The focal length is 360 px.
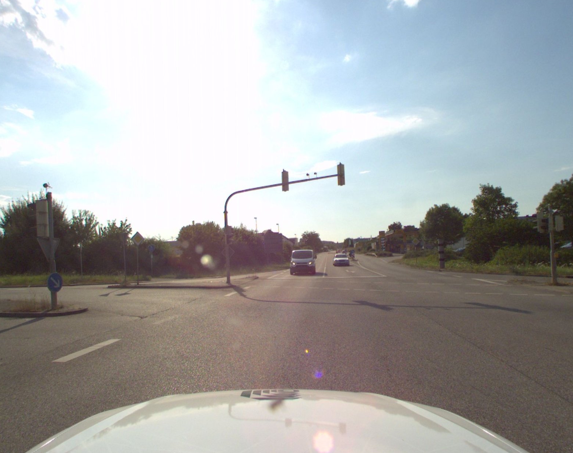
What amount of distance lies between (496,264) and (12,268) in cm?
4676

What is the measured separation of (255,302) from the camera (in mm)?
11667

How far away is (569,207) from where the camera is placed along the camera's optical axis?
1492 inches

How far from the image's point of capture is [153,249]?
32.3m

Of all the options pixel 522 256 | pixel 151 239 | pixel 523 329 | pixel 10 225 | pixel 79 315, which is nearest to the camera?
pixel 523 329

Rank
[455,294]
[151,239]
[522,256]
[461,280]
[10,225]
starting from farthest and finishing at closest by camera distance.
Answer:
[10,225], [151,239], [522,256], [461,280], [455,294]

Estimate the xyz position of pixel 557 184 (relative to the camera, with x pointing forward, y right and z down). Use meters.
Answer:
(40.01, 28.40, -4.26)

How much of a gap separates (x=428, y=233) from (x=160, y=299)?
1997 inches

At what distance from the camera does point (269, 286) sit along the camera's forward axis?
1777 cm

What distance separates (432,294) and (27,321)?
12815mm

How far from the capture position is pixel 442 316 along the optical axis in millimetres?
8603

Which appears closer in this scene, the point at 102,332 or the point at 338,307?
the point at 102,332

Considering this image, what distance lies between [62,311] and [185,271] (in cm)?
2684

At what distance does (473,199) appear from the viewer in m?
48.8

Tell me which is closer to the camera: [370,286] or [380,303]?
[380,303]

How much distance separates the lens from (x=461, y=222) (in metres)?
56.4

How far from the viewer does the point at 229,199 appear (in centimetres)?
2131

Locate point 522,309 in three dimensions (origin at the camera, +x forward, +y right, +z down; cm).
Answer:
(944, 602, 212)

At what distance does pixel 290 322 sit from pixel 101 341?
3899mm

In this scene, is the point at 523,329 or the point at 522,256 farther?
the point at 522,256

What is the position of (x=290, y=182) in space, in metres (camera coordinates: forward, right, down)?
(20.42, 0.16, -2.42)

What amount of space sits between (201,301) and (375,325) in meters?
6.90

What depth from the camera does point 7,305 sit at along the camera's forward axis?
11493 millimetres
